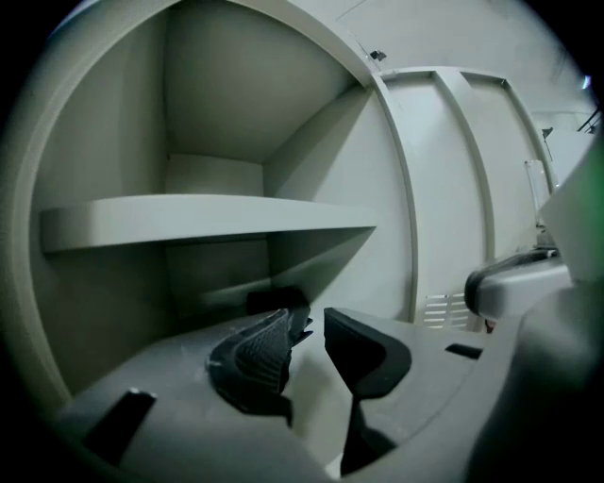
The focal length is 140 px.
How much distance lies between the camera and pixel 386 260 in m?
0.18

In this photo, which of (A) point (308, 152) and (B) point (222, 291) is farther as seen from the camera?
(B) point (222, 291)

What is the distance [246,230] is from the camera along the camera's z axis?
73mm

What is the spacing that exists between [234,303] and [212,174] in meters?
0.39

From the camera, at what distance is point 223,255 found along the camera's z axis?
0.38 metres

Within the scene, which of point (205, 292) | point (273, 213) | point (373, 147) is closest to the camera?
point (273, 213)

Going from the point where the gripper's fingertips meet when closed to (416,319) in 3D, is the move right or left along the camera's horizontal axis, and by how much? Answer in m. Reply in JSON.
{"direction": "right", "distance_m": 0.138}

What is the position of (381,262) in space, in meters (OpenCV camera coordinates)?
(0.111, 0.032, 0.186)

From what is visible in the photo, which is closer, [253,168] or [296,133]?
[296,133]

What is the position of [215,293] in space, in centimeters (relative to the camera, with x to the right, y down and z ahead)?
(-25.0, 15.3, 35.7)

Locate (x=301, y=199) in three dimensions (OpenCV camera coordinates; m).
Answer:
(-0.003, -0.090, 0.306)

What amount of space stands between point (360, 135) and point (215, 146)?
352mm

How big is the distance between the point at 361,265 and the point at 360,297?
0.180 feet

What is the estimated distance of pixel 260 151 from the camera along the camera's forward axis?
0.37 m

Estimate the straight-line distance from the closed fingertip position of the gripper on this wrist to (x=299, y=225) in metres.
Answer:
0.07

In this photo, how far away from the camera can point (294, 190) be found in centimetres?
32.1

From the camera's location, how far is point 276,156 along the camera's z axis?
37.3 centimetres

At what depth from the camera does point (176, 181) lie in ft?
0.94

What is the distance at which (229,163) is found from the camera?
378mm

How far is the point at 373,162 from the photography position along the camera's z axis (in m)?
0.18

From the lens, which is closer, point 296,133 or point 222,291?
point 296,133

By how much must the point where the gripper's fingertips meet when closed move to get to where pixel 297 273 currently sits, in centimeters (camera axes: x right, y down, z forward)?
(-2.1, 2.6, 23.1)

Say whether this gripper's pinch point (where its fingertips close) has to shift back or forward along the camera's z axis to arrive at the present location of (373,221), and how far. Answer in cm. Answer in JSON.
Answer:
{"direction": "forward", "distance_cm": 6.6}

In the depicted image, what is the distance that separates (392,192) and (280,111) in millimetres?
257

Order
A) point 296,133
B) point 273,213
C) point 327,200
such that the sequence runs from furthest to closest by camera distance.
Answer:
point 296,133 > point 327,200 > point 273,213

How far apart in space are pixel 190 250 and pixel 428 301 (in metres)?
0.50

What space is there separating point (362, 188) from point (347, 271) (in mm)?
136
